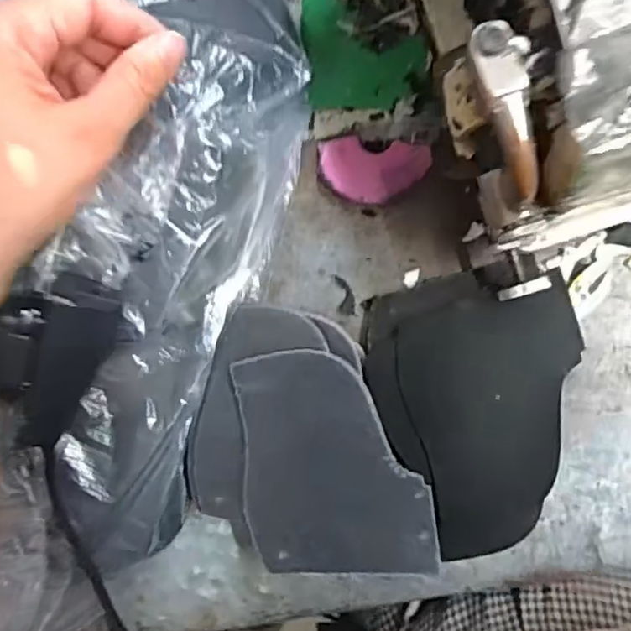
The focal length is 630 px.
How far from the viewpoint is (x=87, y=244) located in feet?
0.91

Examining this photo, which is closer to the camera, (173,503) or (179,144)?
(179,144)

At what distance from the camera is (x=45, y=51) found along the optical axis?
22.6 centimetres

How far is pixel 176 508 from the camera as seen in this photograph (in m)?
0.34

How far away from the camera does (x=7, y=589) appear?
0.34 meters

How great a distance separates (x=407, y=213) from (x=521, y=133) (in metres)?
0.13

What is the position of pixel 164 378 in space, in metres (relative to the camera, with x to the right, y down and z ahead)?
(-0.075, 0.031, 0.310)

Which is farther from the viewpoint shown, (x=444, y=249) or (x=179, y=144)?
(x=444, y=249)

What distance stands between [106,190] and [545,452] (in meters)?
0.24

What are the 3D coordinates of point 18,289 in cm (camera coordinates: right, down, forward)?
(-12.9, -1.1, 27.5)

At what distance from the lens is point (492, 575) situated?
332mm

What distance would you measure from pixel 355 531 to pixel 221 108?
220 mm

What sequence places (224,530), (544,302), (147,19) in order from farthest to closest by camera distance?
(224,530) > (544,302) > (147,19)

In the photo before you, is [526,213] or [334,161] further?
[334,161]

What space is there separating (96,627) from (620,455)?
0.30 m

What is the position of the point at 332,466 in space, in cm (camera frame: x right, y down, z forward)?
(0.9, 7.6, 31.6)

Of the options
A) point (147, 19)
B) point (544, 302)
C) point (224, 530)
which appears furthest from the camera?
point (224, 530)

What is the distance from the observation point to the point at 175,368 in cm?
31.0

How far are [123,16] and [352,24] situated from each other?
0.453 ft

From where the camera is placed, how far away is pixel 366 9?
33.5 centimetres

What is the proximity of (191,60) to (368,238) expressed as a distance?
125mm

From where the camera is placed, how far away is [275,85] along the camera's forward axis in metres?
0.32

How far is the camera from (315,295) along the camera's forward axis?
1.117ft
